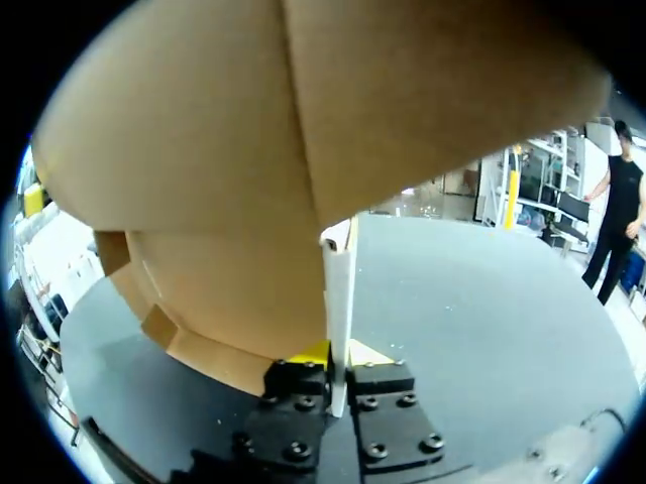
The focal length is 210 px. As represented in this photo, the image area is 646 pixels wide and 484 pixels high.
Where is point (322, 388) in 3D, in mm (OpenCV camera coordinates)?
(-5, 46, 65)

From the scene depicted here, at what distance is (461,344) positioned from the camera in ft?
0.583

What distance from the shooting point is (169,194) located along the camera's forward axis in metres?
0.079

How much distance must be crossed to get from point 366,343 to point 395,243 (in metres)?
0.242

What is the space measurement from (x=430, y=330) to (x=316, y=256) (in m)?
0.171

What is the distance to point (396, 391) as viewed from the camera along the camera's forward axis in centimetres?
6.6

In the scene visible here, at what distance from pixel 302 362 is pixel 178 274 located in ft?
0.380

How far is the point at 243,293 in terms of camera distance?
0.389 feet

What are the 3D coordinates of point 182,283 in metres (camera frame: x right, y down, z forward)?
(-0.118, 0.019, 0.129)

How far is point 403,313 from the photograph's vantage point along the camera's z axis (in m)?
0.228

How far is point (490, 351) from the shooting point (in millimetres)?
161

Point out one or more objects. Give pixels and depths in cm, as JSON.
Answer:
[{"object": "cardboard panel", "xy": [338, 287], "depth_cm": 6.8}]

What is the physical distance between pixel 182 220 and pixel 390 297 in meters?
0.232

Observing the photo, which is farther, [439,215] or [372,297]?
[439,215]

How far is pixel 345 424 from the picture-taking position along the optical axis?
0.404ft

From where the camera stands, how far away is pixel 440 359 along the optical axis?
6.57 inches

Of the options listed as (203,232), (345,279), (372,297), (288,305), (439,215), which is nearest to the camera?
(345,279)

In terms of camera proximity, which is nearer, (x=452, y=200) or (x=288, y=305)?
(x=288, y=305)
